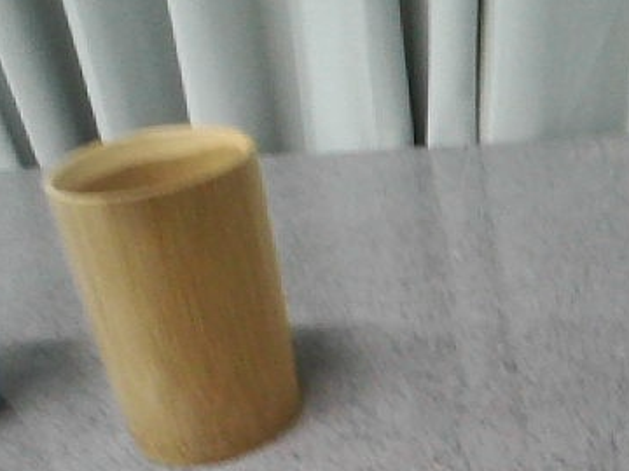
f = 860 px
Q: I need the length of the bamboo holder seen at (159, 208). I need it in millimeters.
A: 143 mm
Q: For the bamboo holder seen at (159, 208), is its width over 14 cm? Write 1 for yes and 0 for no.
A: 0
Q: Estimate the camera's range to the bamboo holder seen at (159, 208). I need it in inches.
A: 12.1 in
